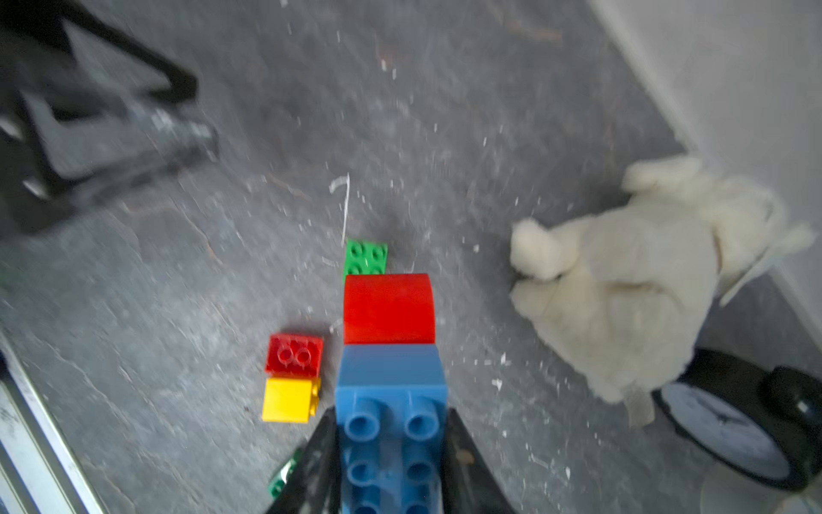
The true width of the red brick at (388, 309) is 0.031 meters.
The range from the camera to the red brick at (388, 309) is 0.099 meters.
The z-distance from the camera to the blue lego brick at (391, 418) is 0.079 meters.
